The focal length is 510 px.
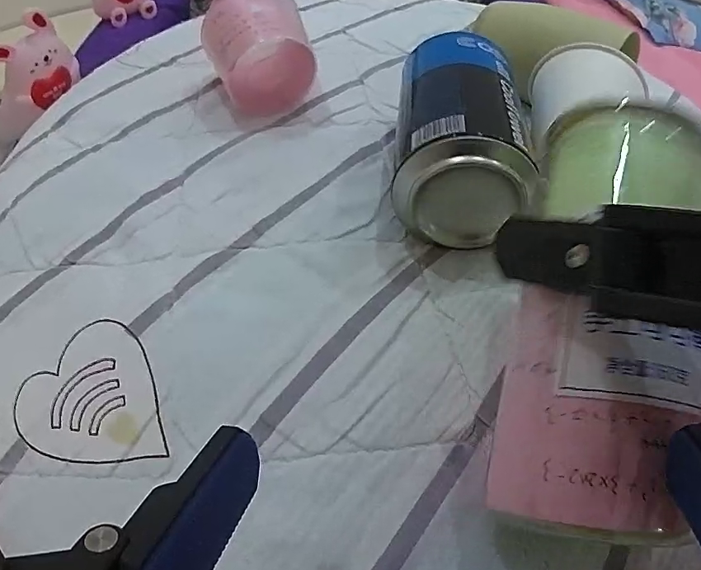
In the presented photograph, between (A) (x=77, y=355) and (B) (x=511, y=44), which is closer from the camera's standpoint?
(A) (x=77, y=355)

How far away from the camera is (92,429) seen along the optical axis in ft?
0.540

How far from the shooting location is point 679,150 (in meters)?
0.122

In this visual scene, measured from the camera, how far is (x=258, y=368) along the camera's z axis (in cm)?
18.4

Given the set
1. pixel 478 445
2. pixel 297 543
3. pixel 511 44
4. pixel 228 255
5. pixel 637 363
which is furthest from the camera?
pixel 511 44

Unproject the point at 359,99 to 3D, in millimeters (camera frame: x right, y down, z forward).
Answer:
(2, -117, 308)

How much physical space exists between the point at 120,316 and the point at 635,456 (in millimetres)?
190

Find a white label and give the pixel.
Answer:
(621,330)

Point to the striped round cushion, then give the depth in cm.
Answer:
[222,270], 21.4 cm

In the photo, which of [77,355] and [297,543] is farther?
[77,355]

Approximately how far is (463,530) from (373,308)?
93 mm

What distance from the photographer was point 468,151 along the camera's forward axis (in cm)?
18.8

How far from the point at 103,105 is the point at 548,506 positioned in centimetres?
34.0

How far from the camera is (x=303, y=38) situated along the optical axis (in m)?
0.277

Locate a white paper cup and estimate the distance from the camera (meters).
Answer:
(585, 81), 0.228 meters

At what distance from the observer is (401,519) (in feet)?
0.490

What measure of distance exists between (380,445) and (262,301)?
2.96 inches

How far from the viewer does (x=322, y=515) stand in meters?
0.150

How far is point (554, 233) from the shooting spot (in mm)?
118

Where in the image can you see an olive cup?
(552, 27)

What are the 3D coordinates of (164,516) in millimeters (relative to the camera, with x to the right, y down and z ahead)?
(-35, 40, 80)

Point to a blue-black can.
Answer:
[461,138]

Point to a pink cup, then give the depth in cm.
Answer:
[256,52], 26.2 cm
